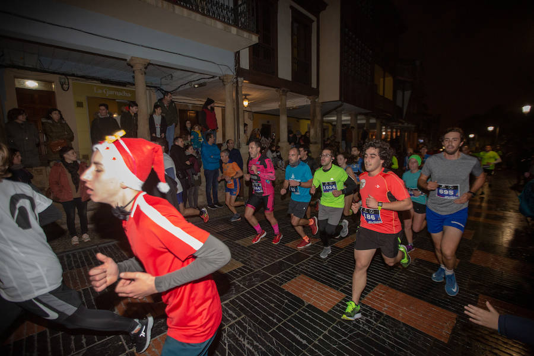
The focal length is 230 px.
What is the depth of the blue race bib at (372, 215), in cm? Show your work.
Endpoints: (361, 214), (380, 214)
Actual size ~ 26.6 cm
Size in the image = 380 - 361 = 19 px
Distance = focal length * actual size / size in the image = 230 * 26.6 / 19 = 322.0 cm
